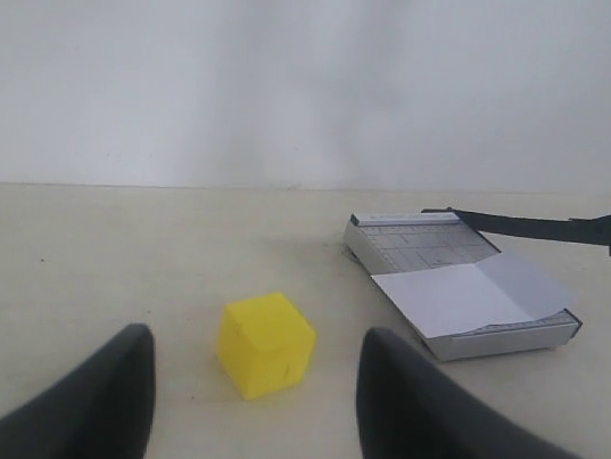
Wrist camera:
1. Suppose a half-photo thumbnail must exclude the white paper @ (451, 300). Which half, right or left, should it show?
Left
2. After mirroring the image top-to-bottom, is the white paper @ (451, 300) on the left or right side?
Right
